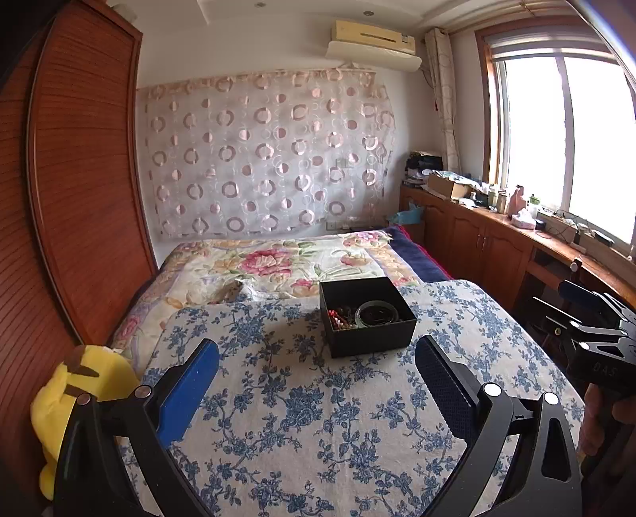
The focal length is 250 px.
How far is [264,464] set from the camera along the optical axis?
0.20 m

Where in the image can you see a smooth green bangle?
(377,313)

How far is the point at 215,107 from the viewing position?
1596 millimetres

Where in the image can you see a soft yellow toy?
[106, 372]

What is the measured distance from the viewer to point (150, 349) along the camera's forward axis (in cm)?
60.9

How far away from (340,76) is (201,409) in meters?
2.39

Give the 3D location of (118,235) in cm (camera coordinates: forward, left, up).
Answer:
(83.0, 90.7, 15.9)

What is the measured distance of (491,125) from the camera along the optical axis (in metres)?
1.35

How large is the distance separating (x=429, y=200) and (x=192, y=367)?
2.12 metres

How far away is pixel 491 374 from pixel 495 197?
1.74 meters

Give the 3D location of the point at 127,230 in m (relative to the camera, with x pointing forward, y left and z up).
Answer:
(0.914, 0.923, 0.195)

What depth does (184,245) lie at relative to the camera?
1363 millimetres

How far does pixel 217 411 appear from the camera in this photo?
25.8cm

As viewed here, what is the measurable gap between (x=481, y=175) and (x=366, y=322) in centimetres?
203.2

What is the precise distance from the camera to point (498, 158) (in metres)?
1.48

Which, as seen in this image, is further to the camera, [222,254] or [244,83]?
[244,83]

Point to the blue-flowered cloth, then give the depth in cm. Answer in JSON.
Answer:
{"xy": [318, 418], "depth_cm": 25.8}

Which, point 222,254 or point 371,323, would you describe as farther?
point 222,254

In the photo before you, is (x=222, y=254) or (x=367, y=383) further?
(x=222, y=254)

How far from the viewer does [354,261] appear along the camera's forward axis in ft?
4.14
